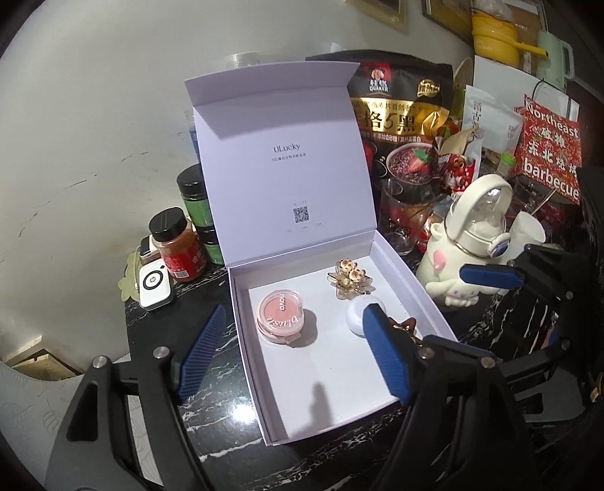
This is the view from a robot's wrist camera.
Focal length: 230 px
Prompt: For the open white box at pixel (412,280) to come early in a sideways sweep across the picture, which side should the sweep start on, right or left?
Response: right

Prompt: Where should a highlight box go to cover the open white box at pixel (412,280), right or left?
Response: right

